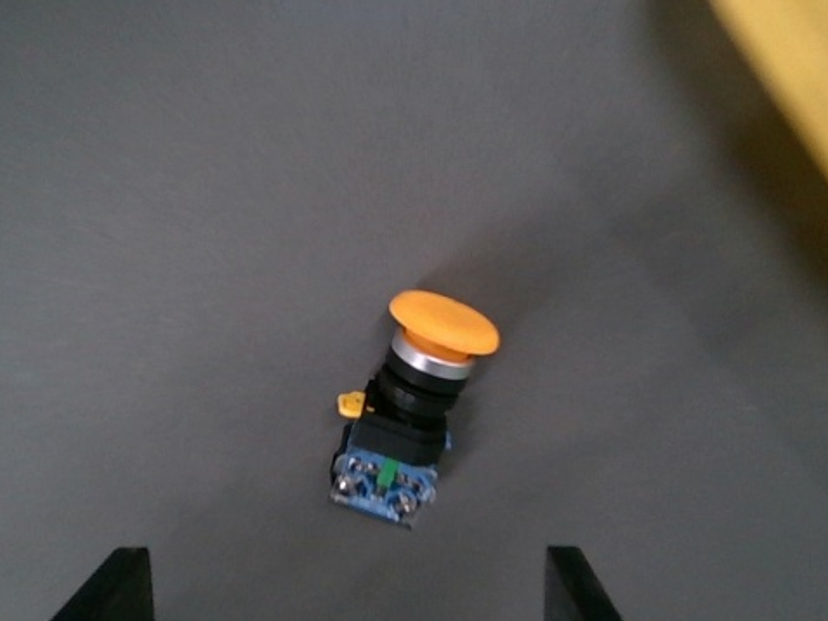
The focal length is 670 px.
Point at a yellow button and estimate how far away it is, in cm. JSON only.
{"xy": [441, 326], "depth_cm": 21.4}
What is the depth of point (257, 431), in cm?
25.6
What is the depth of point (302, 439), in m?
0.26
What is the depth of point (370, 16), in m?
0.21
